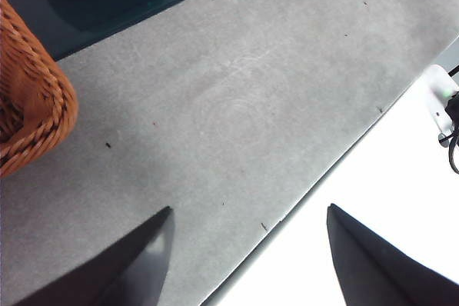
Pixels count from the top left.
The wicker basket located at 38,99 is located 20 cm from the end effector's fingertips.
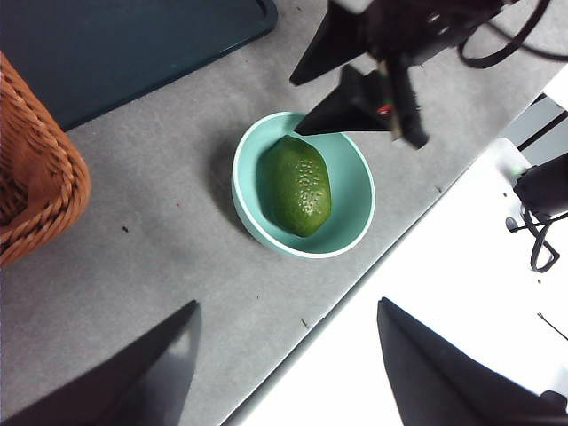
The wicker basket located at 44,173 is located 20 cm from the end effector's fingertips.
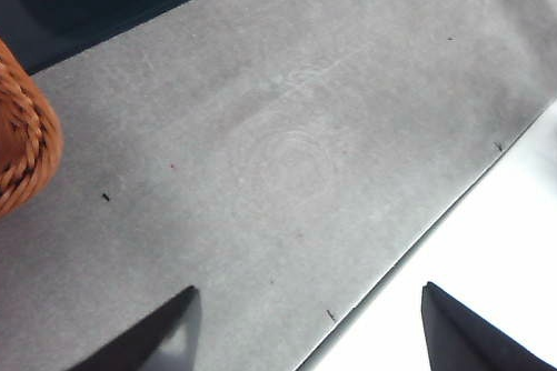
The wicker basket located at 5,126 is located 20 cm from the end effector's fingertips.
